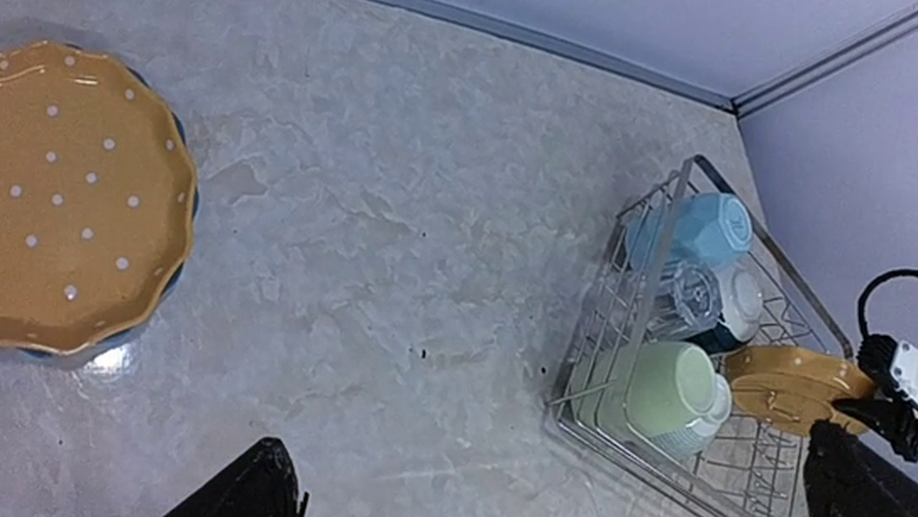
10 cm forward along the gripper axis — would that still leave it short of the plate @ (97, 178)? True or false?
true
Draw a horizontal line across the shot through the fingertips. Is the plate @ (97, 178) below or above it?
above
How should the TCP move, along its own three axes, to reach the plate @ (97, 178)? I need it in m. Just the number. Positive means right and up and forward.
(-0.269, -0.043, 0.201)
